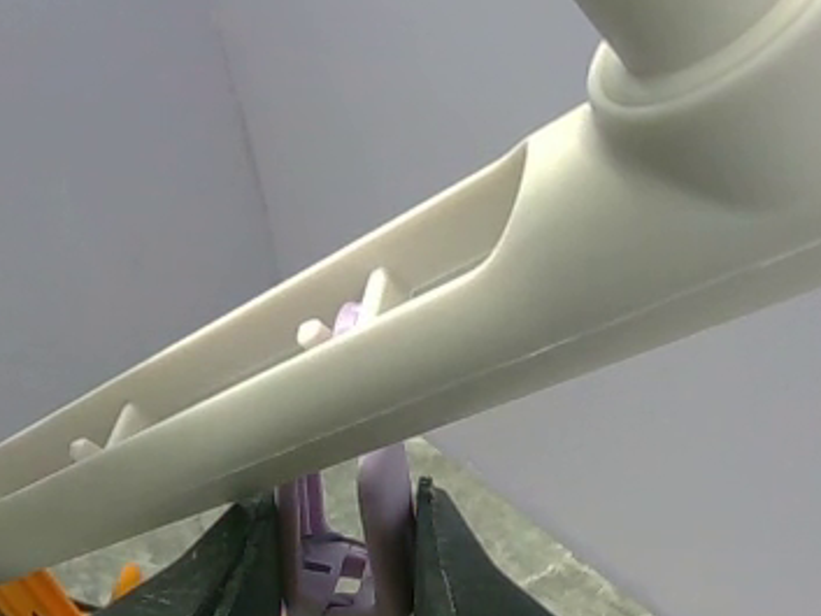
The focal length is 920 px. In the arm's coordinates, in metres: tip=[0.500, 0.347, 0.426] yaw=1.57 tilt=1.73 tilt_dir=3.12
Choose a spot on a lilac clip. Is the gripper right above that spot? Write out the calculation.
Lilac clip: at (319, 556)
Going straight down, the gripper lands at: (347, 508)
Gap right in the picture: about -0.003 m
Gap up in the picture: about -0.010 m
Picture right, in the arm's axes = (cos(yaw), sin(yaw)) = (cos(1.57), sin(1.57)) = (0.001, 1.000)
Picture up, in the arm's axes = (-sin(yaw), cos(yaw)) = (-1.000, 0.001)
Move = gap right * picture right + gap up * picture up = -0.003 * (0.001, 1.000) + (-0.010) * (-1.000, 0.001) = (0.010, -0.003) m
Goal = tip + move = (0.500, 0.347) + (0.010, -0.003) = (0.510, 0.344) m
Length of the move = sqrt(0.010^2 + (-0.003)^2) = 0.010 m
Lined up (within 0.02 m)? 0.010 < 0.02, so yes
